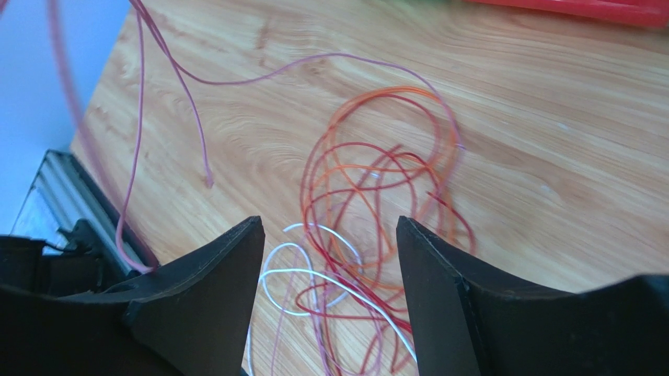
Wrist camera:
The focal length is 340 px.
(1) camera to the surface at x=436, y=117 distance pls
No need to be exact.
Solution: 25 centimeters.
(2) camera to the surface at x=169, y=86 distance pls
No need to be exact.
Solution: 44 centimeters.
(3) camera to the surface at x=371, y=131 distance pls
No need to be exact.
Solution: 28 centimeters.
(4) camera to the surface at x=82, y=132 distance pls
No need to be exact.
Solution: 55 centimeters.
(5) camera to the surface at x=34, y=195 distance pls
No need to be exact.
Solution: 60 centimeters.
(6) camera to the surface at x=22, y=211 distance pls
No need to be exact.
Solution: 61 centimeters.
